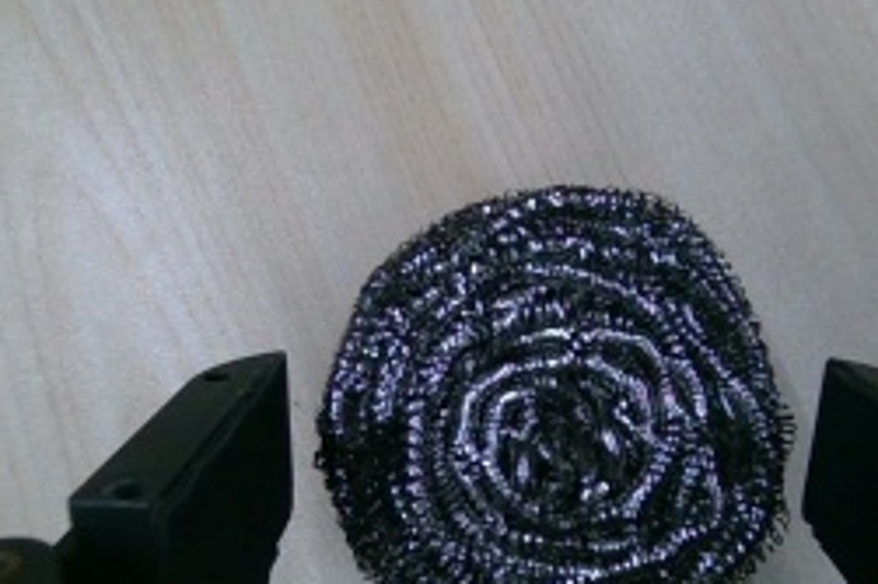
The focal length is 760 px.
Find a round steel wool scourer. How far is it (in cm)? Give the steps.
Location: (554, 424)
Edges: (338, 506), (763, 354)
Span in the image = sqrt((763 - 338)**2 + (506 - 354)**2) = 451 px
True span ~ 5.2 cm
Distance = focal length * true span / span in the image = 760 * 5.2 / 451 = 8.8 cm
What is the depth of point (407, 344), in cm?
8.8
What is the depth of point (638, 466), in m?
0.083
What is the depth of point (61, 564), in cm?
6.3
